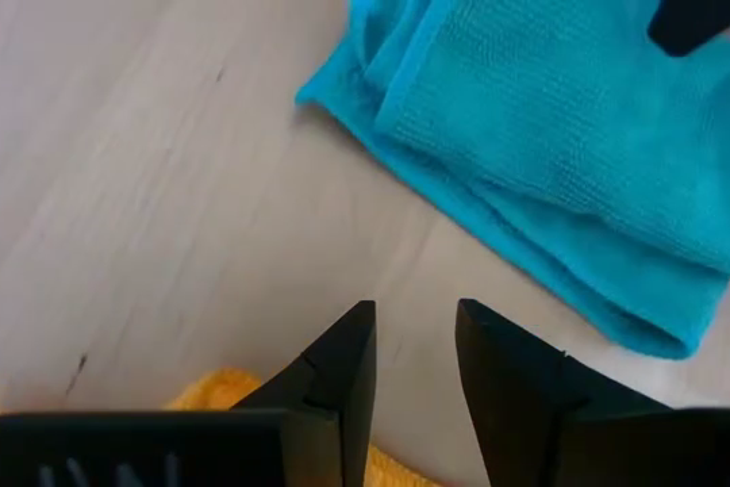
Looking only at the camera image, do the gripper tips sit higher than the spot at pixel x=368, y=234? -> no
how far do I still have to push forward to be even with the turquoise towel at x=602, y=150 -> about 2.5 cm
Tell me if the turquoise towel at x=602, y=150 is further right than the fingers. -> yes
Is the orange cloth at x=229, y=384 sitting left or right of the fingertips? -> left
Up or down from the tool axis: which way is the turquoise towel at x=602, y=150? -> up
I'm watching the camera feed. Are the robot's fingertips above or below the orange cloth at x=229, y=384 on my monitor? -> above
